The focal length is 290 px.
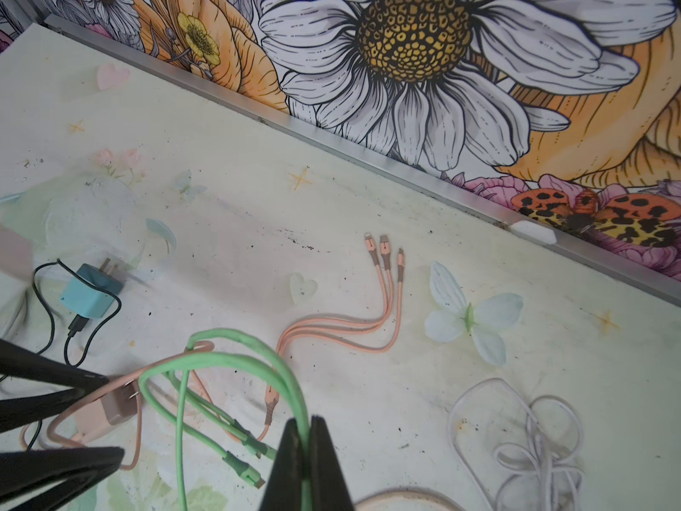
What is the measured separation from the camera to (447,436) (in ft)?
0.954

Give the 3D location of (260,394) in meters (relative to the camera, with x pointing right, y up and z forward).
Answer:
(-0.084, -0.137, 0.284)

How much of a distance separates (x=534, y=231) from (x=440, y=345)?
0.187 meters

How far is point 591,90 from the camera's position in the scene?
0.268 m

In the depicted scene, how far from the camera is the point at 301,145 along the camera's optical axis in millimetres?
391

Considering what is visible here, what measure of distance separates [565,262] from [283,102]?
0.407 m

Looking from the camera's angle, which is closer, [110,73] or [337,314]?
[337,314]

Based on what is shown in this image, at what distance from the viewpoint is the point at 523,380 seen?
31.7cm

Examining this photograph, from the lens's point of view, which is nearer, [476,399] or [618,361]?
[476,399]

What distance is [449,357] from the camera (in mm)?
317

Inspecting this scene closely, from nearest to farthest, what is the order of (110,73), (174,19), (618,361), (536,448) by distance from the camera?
(536,448) < (618,361) < (174,19) < (110,73)

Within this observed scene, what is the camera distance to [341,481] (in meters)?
0.065

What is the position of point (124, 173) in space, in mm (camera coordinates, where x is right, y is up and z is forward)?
(-289, 102, 353)

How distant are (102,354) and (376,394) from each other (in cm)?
30.0

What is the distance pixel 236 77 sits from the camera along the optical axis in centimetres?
41.5

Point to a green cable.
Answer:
(179, 443)

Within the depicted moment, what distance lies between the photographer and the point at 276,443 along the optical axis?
10.68 inches

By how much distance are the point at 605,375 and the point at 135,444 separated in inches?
19.25
